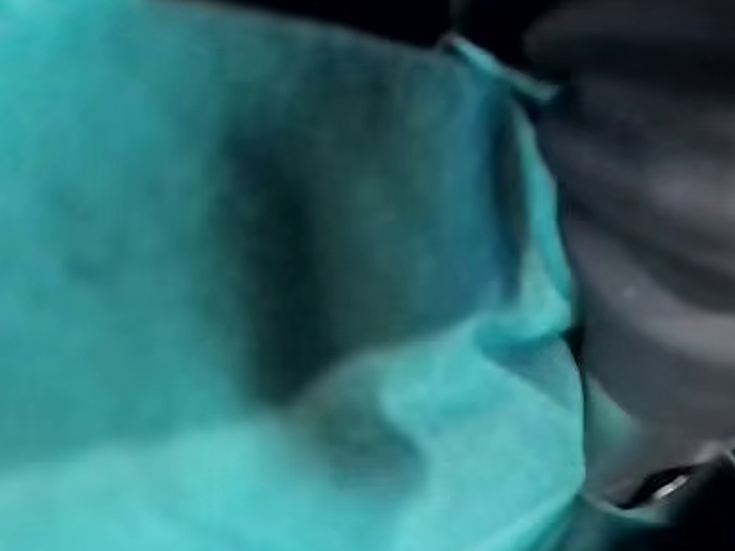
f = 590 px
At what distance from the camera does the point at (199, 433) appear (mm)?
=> 86 millimetres
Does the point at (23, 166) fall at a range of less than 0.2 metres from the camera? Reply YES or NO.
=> YES
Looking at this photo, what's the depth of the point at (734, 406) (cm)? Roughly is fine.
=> 7 centimetres
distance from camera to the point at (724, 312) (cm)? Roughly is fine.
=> 7 centimetres
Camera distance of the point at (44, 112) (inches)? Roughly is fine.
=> 4 inches
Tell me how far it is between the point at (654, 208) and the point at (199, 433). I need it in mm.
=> 67 millimetres
